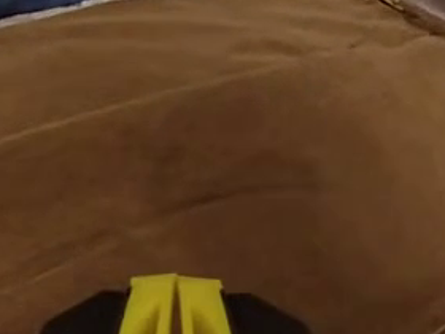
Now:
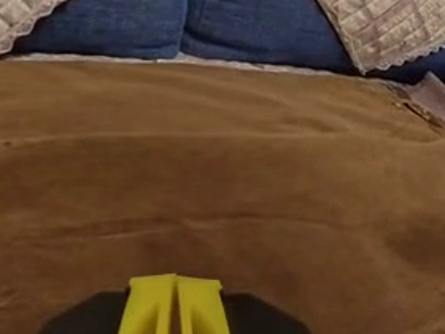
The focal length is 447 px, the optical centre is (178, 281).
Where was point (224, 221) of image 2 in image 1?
[178, 217]
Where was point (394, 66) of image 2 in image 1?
out of view
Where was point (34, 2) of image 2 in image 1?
out of view
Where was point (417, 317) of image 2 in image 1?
[426, 294]
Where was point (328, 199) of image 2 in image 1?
[301, 152]
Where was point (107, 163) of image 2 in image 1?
[24, 173]
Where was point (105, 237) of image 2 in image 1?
[36, 279]
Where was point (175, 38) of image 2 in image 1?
out of view
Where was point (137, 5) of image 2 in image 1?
out of view
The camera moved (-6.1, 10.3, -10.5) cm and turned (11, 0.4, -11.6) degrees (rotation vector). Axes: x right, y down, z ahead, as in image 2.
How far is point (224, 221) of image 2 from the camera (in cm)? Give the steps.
Same point in image 1: (178, 217)
Lens distortion: small
Corrected for the turn = (178, 217) rotated by (-11, -0.4, 11.6) degrees = (179, 304)
Shift in y = 304 - 221 = 83 px
Pixels from centre = 304 - 281 = 23 px
Depth = (focal length · move down - pixels from centre · move ahead) / shift = (447 · 10.3 - 23 · (-10.5)) / 83 = (4604.1 - (-241.5)) / 83 = 4845.6 / 83 = 58.4 cm
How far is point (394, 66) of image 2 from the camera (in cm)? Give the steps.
Same point in image 1: out of view, so can't triangulate
Depth by eye ≈ 135.0 cm
